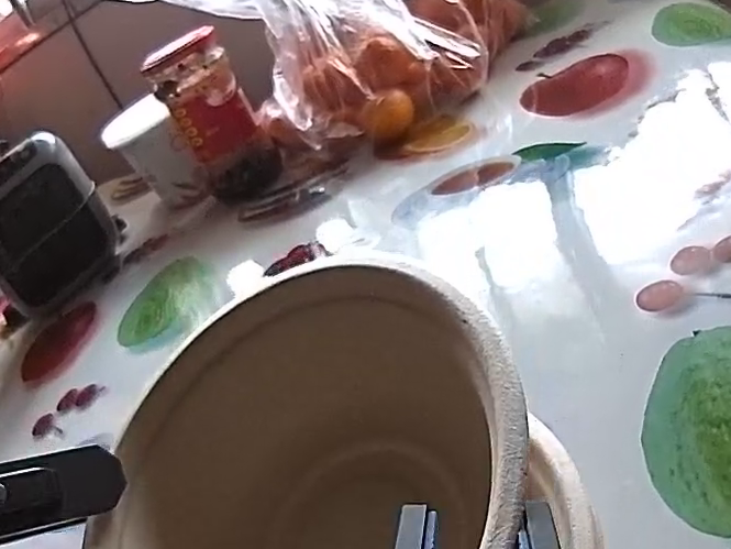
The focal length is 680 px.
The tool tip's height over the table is 9.1 centimeters.
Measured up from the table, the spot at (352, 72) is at 6.2 centimeters.
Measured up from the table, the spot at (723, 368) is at 0.0 centimeters.
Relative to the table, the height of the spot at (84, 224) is 6.7 centimeters.
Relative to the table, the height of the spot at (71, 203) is 9.0 centimeters.
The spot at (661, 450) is 0.0 centimeters above the table.
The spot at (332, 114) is 4.0 centimeters above the table.
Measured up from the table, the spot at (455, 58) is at 3.5 centimeters.
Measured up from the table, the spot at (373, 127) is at 2.3 centimeters.
